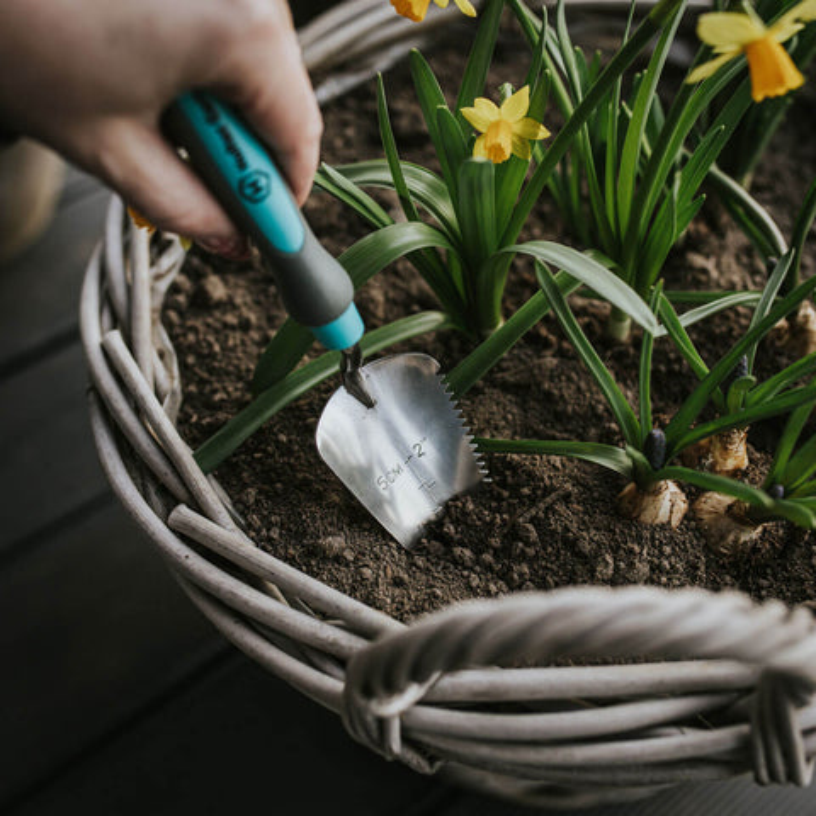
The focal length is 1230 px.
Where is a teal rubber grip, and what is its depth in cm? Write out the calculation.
Position in the image: (267, 215)
Edge pixels: (182, 96), (352, 344)
Apparent size = sqrt((352 - 182)**2 + (344 - 96)**2) = 301 px
True size ~ 11.7 cm
Depth = focal length * true size / apparent size = 1230 * 11.7 / 301 = 47.8 cm
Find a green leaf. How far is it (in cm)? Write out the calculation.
Position in the image: (306, 385)
Edge pixels: (196, 454), (439, 311)
Apparent size = sqrt((439 - 196)**2 + (454 - 311)**2) = 282 px
True size ~ 13.9 cm
Depth = focal length * true size / apparent size = 1230 * 13.9 / 282 = 60.6 cm
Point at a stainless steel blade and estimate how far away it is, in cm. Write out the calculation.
Position in the image: (400, 444)
Edge pixels: (378, 361), (420, 534)
Apparent size = sqrt((420 - 378)**2 + (534 - 361)**2) = 178 px
True size ~ 8.8 cm
Depth = focal length * true size / apparent size = 1230 * 8.8 / 178 = 60.8 cm
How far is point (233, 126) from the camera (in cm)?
45.6
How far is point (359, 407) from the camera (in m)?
0.606
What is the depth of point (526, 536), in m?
0.592
